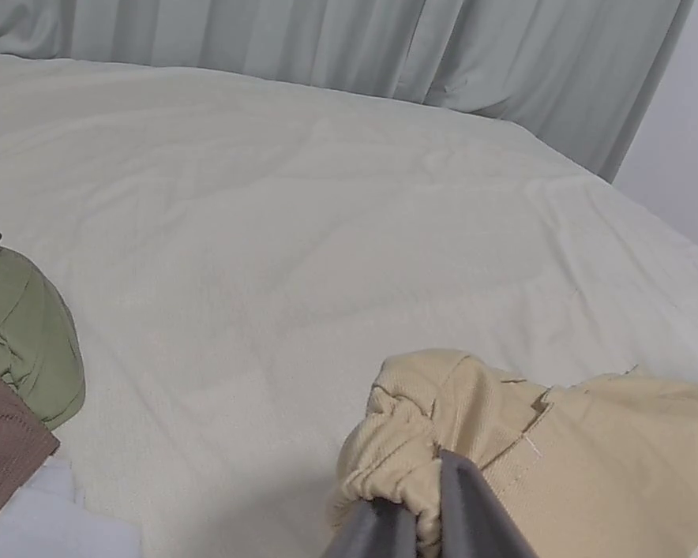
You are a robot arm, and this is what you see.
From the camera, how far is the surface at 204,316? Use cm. I'd estimate 34.3 cm.
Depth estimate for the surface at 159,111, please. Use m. It's roughly 0.684 m from the lens.
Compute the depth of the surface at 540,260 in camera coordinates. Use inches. It's roughly 21.7 in from the lens.
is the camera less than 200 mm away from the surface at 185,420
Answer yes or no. no
